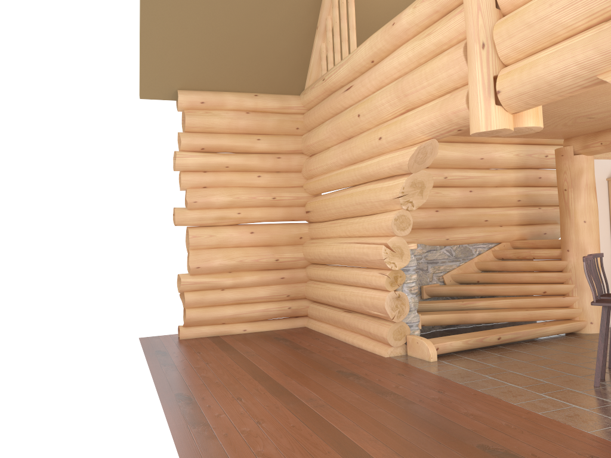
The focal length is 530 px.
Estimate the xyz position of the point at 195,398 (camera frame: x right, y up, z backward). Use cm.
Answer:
(-117, -180, -564)

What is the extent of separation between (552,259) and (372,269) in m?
3.22

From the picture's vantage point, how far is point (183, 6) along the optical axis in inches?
335

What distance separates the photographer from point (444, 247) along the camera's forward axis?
905 centimetres

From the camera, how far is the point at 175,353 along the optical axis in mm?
8056

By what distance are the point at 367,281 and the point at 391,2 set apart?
522 centimetres

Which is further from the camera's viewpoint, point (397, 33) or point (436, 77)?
point (397, 33)

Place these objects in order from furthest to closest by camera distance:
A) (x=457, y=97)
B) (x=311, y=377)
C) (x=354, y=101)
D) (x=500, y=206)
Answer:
(x=500, y=206) > (x=354, y=101) > (x=311, y=377) > (x=457, y=97)

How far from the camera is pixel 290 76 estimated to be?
32.2 ft

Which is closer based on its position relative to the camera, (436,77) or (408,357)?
(436,77)

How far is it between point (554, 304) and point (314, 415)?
5067 mm

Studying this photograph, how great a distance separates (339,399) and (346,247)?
311 cm

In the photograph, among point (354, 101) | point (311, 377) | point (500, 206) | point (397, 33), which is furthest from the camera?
point (500, 206)

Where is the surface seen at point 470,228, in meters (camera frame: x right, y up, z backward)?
(2.86, 0.02, -9.18)

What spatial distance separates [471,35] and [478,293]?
4639 millimetres

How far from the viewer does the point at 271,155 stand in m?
9.79

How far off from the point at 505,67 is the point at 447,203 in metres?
4.14

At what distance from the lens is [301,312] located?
9955mm

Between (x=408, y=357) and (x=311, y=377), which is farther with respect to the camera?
(x=408, y=357)

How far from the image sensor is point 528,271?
876 cm

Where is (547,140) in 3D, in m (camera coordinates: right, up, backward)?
(4.46, 1.63, -9.76)

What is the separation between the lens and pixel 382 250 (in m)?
7.10

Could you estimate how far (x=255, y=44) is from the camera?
30.3 ft
